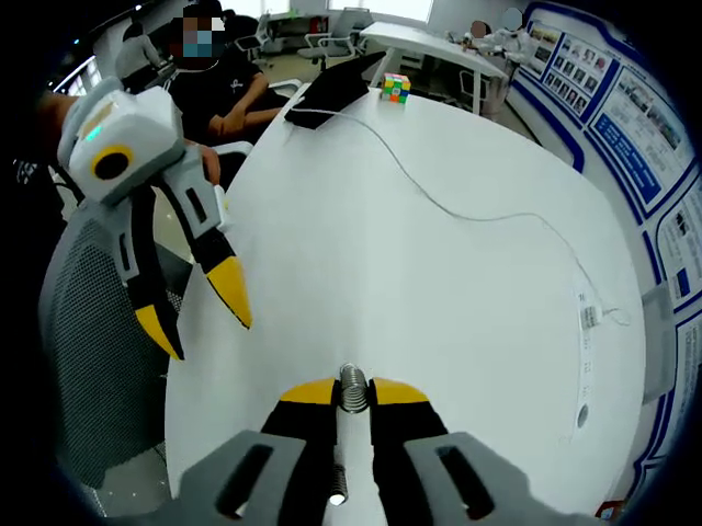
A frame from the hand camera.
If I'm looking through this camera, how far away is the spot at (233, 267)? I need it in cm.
Roughly 12.9 cm
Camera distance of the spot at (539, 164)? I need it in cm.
Roughly 39.2 cm
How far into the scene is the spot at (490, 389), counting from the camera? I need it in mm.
Roughly 199 mm
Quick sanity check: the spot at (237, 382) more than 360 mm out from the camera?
No
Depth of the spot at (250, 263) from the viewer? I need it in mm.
Roughly 235 mm
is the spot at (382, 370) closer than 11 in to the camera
Yes
